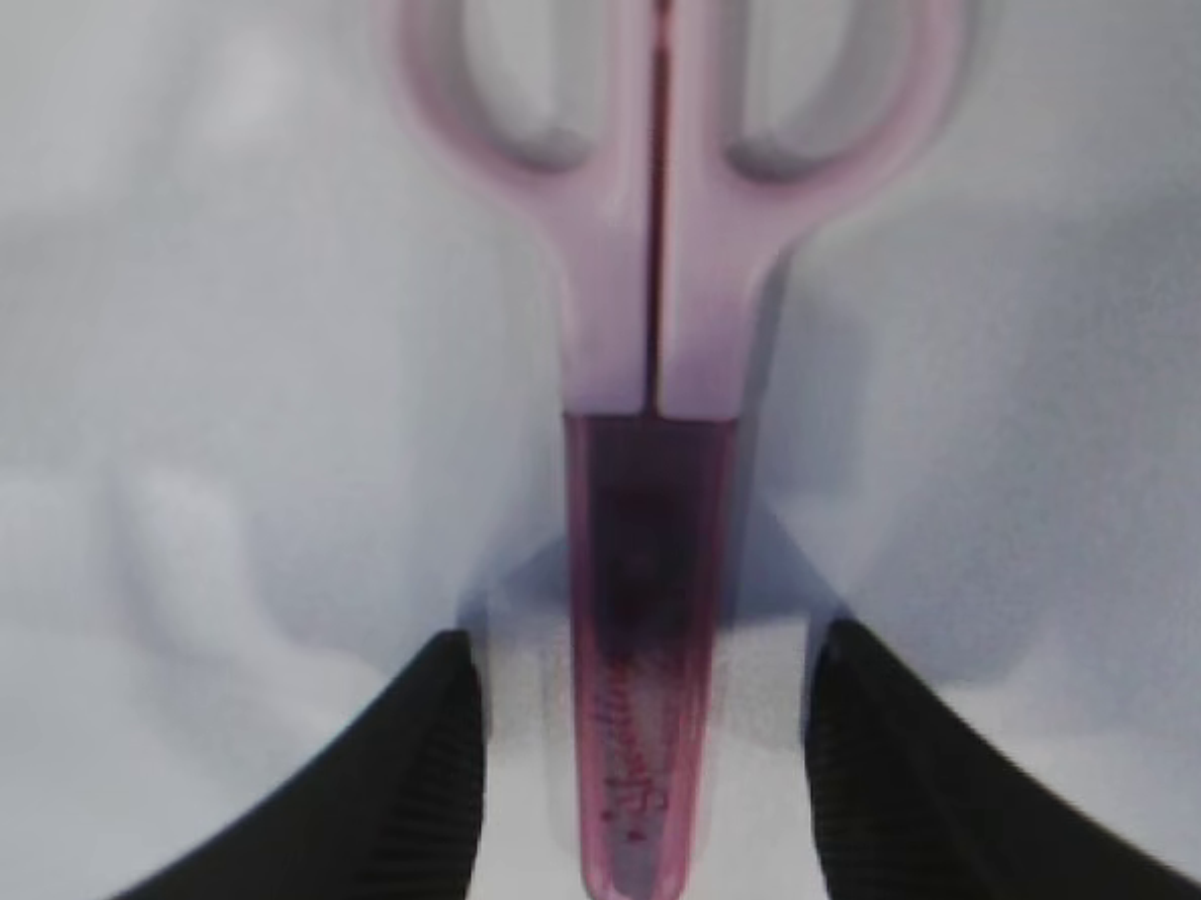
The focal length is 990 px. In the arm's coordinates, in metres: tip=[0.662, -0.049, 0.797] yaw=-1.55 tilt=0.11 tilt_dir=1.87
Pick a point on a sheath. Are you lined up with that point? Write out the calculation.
Sheath: at (648, 609)
Spot straight below the gripper: (641, 655)
Gap right in the image ~ 0.000 m
Gap up in the image ~ 0.011 m
Image right, in the arm's axes = (cos(yaw), sin(yaw)) = (cos(-1.55), sin(-1.55)) = (0.021, -1.000)
Image up, in the arm's axes = (-sin(yaw), cos(yaw)) = (1.000, 0.021)
Move = gap right * image right + gap up * image up = 0.000 * (0.021, -1.000) + 0.011 * (1.000, 0.021) = (0.011, 0.000) m
Goal = tip + move = (0.662, -0.049) + (0.011, 0.000) = (0.673, -0.049) m
Length of the move = sqrt(0.011**2 + 0.000**2) = 0.011 m
Lined up (within 0.02 m)? 0.011 < 0.02, so yes
